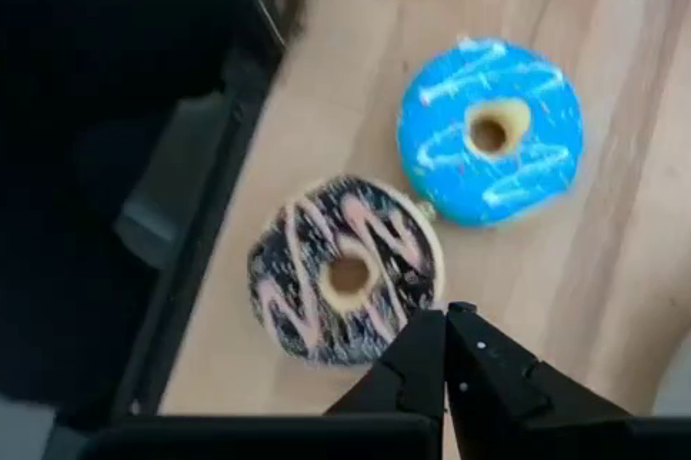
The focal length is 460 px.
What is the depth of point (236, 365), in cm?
20.7
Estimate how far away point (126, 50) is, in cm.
21.3
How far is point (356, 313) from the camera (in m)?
0.185
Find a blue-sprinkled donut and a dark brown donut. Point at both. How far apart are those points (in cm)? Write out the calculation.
Blue-sprinkled donut: at (491, 112), depth ~ 19.5 cm
Dark brown donut: at (346, 272), depth ~ 19.0 cm
Gap across the image ~ 9.1 cm
Depth gap = 19.5 - 19.0 = 0.5 cm
Straight-line distance = sqrt(gap across the image**2 + depth gap**2) = sqrt(9.1**2 + 0.5**2) = 9.1 cm
